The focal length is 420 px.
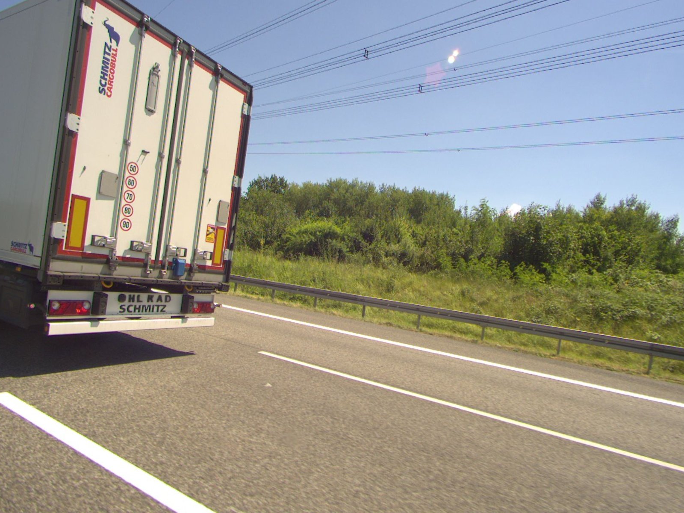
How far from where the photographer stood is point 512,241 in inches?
857

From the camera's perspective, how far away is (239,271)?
17.1ft

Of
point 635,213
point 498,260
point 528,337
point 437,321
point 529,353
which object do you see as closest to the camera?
point 529,353

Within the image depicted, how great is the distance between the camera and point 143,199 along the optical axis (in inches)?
166

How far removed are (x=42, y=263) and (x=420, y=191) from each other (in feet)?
211

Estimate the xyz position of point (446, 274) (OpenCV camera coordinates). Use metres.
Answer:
(4.69, 0.79, 19.23)

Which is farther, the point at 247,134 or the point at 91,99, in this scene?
the point at 247,134

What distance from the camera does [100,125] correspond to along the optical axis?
3.82 meters

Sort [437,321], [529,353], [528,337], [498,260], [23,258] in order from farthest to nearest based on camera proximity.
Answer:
[498,260]
[437,321]
[528,337]
[529,353]
[23,258]

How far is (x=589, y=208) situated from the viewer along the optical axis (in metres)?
42.1

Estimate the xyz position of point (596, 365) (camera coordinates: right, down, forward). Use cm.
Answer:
(629, 259, 1060)

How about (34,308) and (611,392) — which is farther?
(611,392)

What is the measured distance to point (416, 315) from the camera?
616 inches

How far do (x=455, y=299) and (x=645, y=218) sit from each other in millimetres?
28187

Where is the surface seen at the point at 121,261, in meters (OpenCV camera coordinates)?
(-1.98, 0.04, 3.72)

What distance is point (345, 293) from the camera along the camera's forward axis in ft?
58.9

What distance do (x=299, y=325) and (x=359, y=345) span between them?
2355 mm

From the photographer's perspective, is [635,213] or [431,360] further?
[635,213]

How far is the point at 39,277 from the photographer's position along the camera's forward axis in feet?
16.9

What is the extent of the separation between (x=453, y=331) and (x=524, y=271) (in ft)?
23.9

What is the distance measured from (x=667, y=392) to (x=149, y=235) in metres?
9.63

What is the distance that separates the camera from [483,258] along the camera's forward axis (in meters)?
22.4

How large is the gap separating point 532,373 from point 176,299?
7.13 meters
